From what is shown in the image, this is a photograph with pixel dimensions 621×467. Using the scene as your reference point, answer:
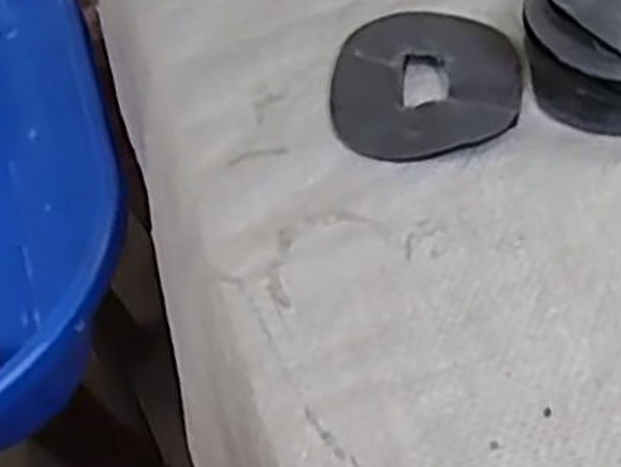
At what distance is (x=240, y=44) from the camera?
0.433 m

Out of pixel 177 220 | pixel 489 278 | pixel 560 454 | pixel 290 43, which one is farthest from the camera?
pixel 290 43

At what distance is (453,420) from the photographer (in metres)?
0.314

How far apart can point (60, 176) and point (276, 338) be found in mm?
428

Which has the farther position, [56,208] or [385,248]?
[56,208]

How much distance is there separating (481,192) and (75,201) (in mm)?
420

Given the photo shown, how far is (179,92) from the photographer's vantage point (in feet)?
1.400

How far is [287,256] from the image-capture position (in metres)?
0.360

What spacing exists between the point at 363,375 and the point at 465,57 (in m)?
0.152

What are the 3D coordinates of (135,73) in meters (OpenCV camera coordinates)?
(-0.077, -0.071, 0.447)

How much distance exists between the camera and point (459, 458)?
1.000ft

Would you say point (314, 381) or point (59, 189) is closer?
point (314, 381)

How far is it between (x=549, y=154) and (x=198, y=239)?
13.8 cm

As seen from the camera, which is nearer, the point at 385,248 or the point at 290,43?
the point at 385,248

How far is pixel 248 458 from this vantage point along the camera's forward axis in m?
0.330

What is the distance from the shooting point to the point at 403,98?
0.395 meters

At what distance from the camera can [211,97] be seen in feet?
1.362

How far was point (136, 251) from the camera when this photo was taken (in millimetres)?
1186

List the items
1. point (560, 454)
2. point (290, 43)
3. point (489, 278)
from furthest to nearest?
point (290, 43), point (489, 278), point (560, 454)

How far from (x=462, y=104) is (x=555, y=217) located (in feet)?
0.210

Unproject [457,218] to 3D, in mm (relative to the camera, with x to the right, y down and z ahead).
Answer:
(55, -5, 359)

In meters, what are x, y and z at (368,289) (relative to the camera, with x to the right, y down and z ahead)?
(0.021, 0.020, 0.347)

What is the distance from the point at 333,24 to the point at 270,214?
0.356 feet
